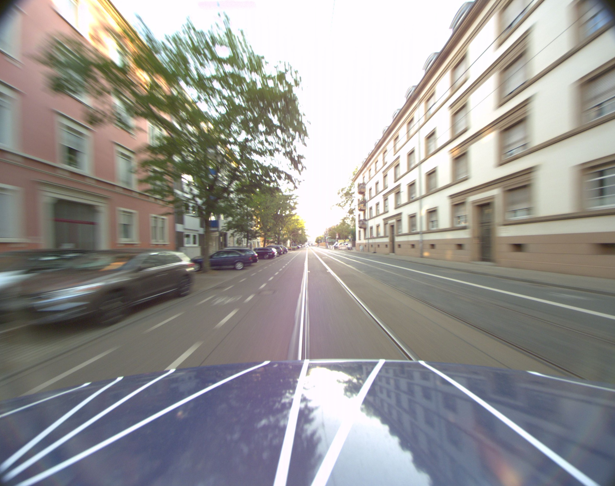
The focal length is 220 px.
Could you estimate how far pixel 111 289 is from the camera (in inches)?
184

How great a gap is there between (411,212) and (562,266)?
45.3ft

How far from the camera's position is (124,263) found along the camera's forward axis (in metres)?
6.37

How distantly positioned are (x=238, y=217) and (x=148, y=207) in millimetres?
9432

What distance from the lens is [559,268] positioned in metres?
9.20

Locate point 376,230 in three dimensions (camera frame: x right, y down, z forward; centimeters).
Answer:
(1054, -186, 3398)

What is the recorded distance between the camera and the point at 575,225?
8641 millimetres

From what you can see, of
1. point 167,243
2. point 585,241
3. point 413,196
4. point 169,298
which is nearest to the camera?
point 169,298

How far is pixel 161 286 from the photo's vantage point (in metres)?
6.18

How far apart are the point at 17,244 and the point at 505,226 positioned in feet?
69.7

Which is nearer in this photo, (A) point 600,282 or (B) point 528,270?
(A) point 600,282

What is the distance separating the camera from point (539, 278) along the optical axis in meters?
9.15

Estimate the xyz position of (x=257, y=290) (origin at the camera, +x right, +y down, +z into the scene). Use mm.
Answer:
(-1955, 1862, 8718)

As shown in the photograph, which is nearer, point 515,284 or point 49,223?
point 515,284

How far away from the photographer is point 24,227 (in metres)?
8.48

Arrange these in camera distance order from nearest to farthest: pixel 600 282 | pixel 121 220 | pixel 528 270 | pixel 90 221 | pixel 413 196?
pixel 600 282 < pixel 528 270 < pixel 90 221 < pixel 121 220 < pixel 413 196

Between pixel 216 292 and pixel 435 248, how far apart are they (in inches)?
688

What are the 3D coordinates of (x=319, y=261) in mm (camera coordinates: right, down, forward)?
(1164, 1828, 21405)

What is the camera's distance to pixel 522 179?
1081 cm

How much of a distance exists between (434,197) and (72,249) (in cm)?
2314

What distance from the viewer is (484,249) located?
13.5 m

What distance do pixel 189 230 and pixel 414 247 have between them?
71.0ft

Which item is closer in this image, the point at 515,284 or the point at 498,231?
the point at 515,284
